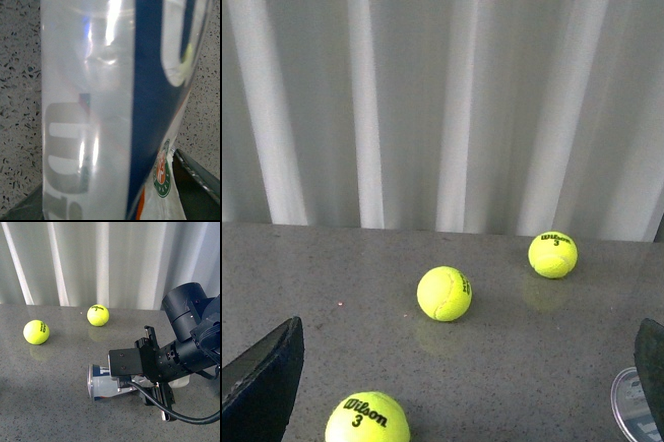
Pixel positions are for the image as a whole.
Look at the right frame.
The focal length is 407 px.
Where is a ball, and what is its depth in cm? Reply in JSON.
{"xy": [366, 436], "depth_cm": 30.7}
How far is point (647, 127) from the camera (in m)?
0.61
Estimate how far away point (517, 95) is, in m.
0.60
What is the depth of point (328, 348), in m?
0.46
